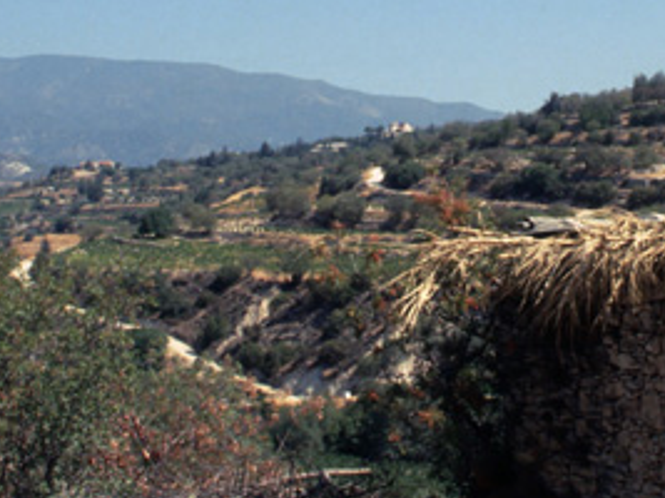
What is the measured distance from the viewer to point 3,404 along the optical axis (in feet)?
41.1

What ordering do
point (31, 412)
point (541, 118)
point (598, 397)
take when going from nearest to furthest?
1. point (598, 397)
2. point (31, 412)
3. point (541, 118)

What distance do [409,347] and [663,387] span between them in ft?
10.1

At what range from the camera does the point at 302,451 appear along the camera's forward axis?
1830 centimetres

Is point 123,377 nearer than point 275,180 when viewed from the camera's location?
Yes

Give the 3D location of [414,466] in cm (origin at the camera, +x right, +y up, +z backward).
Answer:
(90, -237, -1423)

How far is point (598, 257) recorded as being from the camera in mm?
9991

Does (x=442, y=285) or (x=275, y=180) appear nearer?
(x=442, y=285)

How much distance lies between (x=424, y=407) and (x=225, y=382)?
153 inches

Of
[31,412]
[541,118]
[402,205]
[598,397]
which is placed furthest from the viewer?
[541,118]

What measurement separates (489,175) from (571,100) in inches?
518

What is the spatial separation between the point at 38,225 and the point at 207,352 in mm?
33329

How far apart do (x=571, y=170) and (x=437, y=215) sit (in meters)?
21.9

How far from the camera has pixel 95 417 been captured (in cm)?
1309

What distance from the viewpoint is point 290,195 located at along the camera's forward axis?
47463 millimetres

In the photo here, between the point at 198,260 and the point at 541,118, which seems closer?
the point at 198,260

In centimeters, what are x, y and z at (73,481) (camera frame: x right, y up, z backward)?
(-249, -226, -1302)

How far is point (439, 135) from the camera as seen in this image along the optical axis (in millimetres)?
55160

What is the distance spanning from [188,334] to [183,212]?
19.0 metres

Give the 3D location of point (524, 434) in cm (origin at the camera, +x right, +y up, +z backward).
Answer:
(173, -167, -1163)

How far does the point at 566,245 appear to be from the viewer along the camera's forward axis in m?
10.4

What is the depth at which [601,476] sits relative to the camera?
426 inches

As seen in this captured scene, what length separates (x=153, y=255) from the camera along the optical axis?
131 ft
